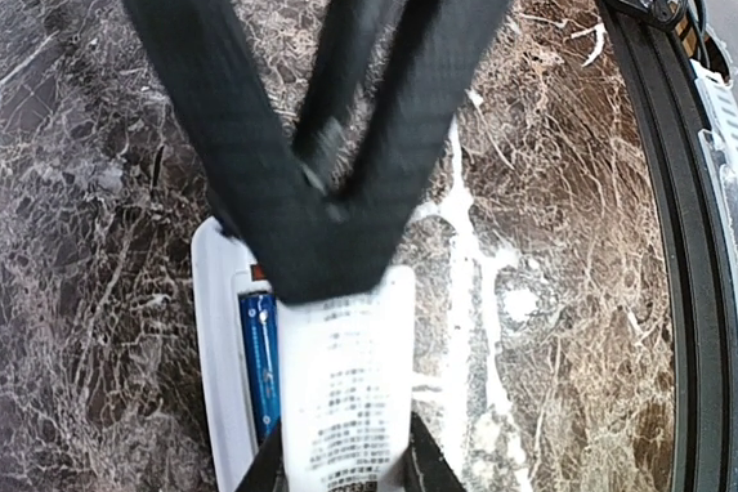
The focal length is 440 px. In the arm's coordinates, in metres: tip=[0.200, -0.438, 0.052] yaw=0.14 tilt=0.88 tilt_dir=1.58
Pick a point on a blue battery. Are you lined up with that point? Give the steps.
Blue battery: pixel (259, 307)
Where the gripper would land if lowered straight down: (348, 433)
Offset right in the picture ≈ -0.022 m
Offset up in the picture ≈ 0.033 m
Picture right, in the arm's axes = (cos(yaw), sin(yaw)) = (cos(0.14), sin(0.14)) = (0.990, 0.140)
Picture up, in the arm's axes = (-sin(yaw), cos(yaw)) = (-0.140, 0.990)
Move = offset right × picture right + offset up × picture up = -0.022 × (0.990, 0.140) + 0.033 × (-0.140, 0.990) = (-0.026, 0.030) m
Goal = tip + move = (0.200, -0.438) + (-0.026, 0.030) = (0.174, -0.408) m
Length of the move = √((-0.026)² + 0.030²) = 0.040 m
Lined up (within 0.02 m)? 0.040 ≥ 0.02, so no
